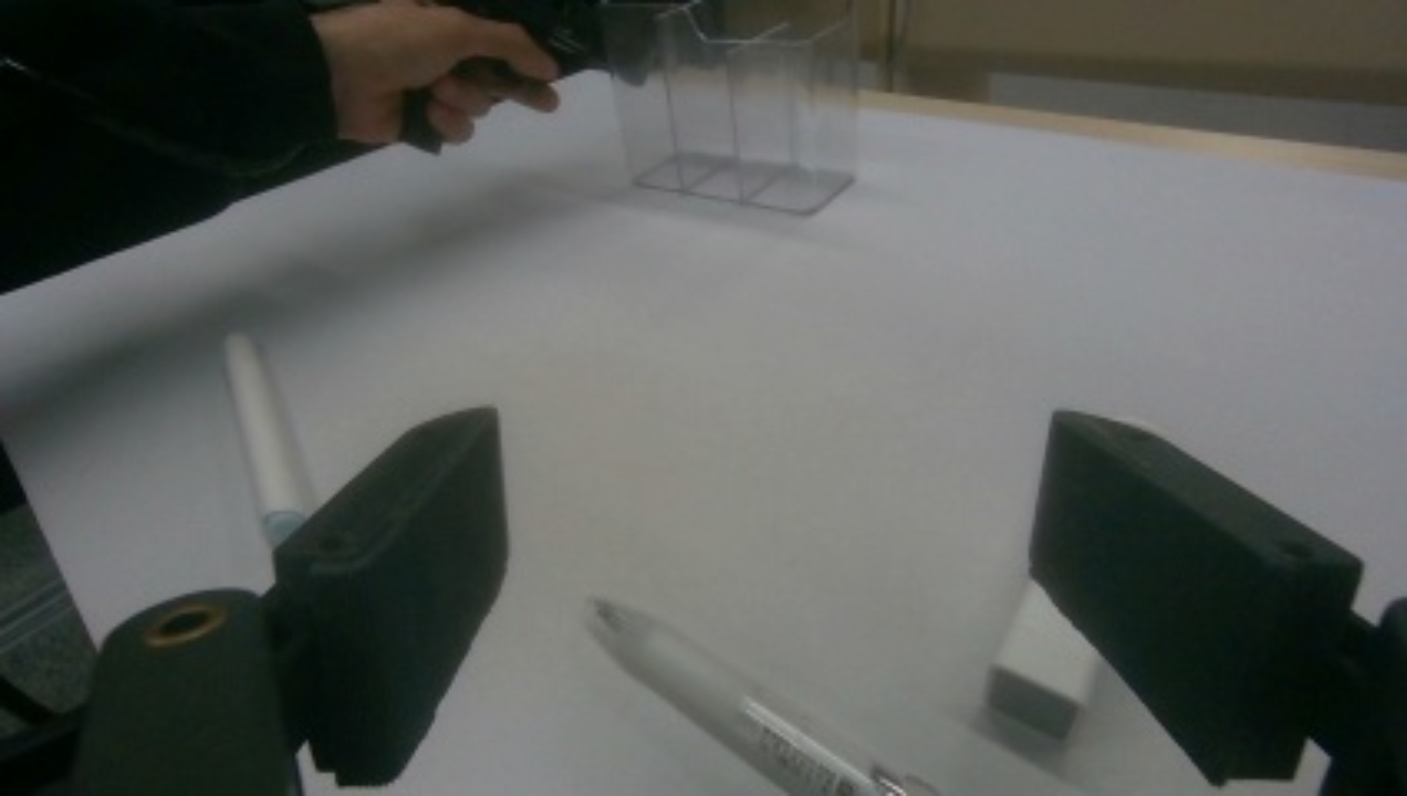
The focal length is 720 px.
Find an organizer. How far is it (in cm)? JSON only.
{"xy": [731, 74], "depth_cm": 36.4}
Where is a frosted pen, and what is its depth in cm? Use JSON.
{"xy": [267, 436], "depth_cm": 27.7}
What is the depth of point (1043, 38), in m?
1.550
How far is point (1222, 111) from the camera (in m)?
1.443
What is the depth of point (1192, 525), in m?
0.071
